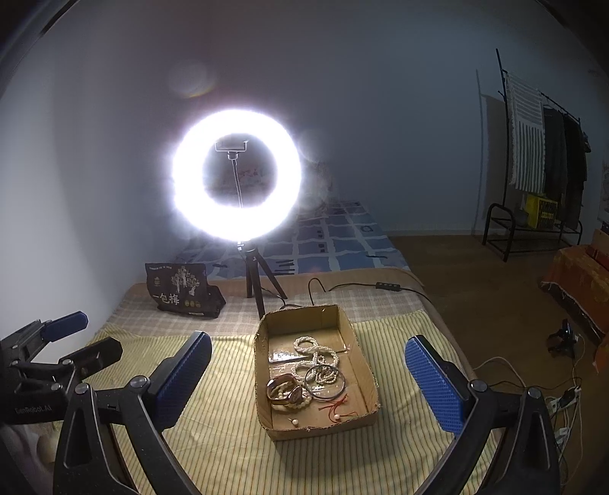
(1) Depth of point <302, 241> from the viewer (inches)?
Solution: About 40.5 inches.
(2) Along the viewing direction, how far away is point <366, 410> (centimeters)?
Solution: About 31.7 centimeters.
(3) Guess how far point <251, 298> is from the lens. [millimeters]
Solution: About 647 millimeters.
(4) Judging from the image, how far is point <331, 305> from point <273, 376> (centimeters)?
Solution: About 18.8 centimeters.
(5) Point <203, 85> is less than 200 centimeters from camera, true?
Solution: Yes.
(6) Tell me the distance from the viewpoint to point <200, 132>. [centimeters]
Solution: About 37.2 centimeters.
